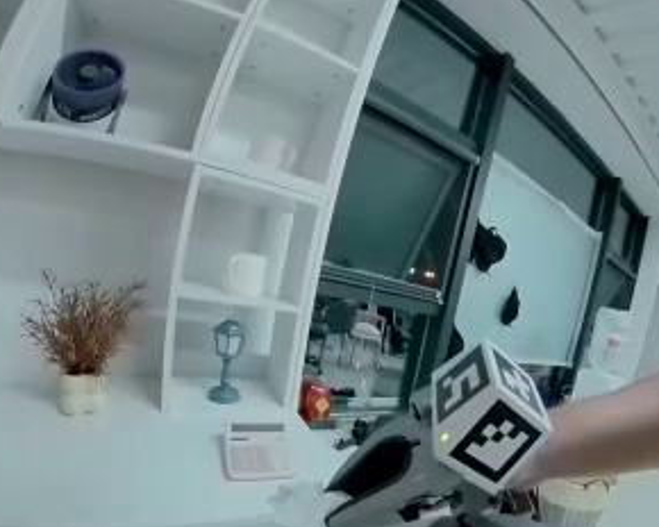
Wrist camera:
Query: Work out how far point (494, 341) is from the camera's viewpoint. Give it in m. Tell me briefly.
Result: Point (494, 341) sits about 2.0 metres away.
Query: What's the 3D distance the wad at (296, 507) to point (605, 275) in m? Tell me briefly.
Result: Around 3.3 metres.
Query: Is point (578, 171) nearer to the camera than the wad at (296, 507), or the other way round? Tell me briefly.
Result: Looks like the wad at (296, 507).
Query: Check: point (251, 505) nearer than 0.79 metres to camera?
Result: yes
Query: Tell me if point (655, 480) is beyond 4 metres from the camera.
Result: no
Query: Measure how far point (578, 171) and point (251, 505) are from each other. Give it in m. Tell me briefly.
Result: 3.0 metres
